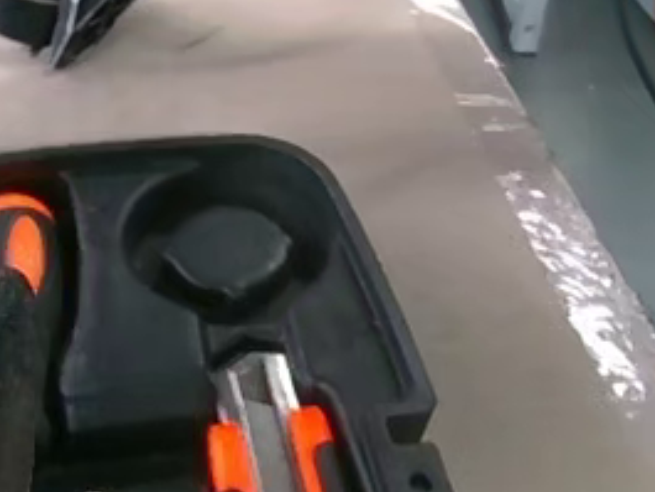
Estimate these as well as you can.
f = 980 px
depth to the surface at (107, 258) (cm) = 24.9
distance camera to the surface at (196, 389) (cm) = 22.9
true distance the surface at (107, 258) to the surface at (174, 58) (cm) = 12.3
distance from camera to the surface at (174, 58) (cm) = 35.0
